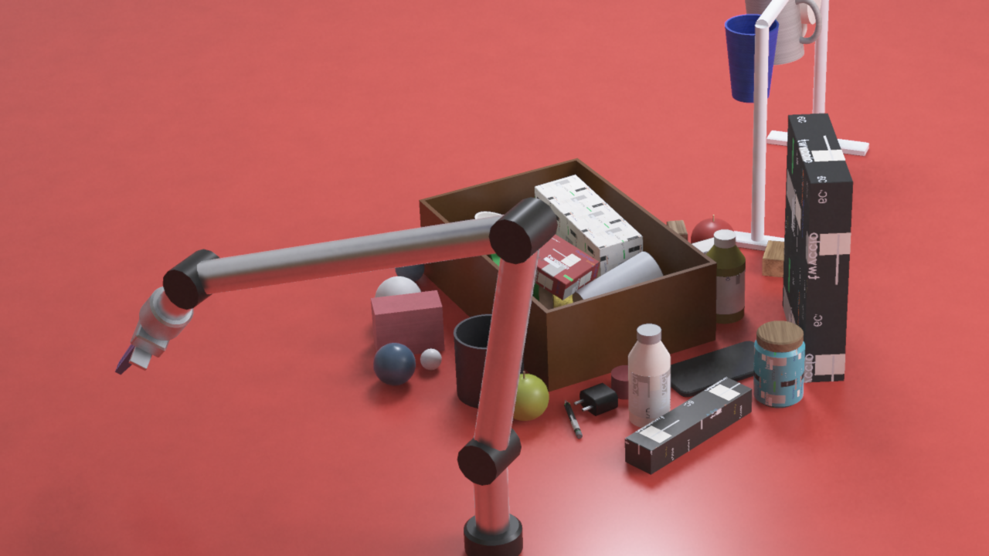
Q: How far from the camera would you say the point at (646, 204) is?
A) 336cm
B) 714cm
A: A
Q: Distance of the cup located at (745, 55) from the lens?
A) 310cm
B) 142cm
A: A
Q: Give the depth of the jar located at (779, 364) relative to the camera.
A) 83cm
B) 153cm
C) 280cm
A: C
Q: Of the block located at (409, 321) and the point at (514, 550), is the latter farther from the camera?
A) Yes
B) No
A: B
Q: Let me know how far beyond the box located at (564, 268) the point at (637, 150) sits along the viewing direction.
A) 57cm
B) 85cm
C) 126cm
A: A
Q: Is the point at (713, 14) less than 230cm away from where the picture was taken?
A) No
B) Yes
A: A
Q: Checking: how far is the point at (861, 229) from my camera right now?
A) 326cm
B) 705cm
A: A
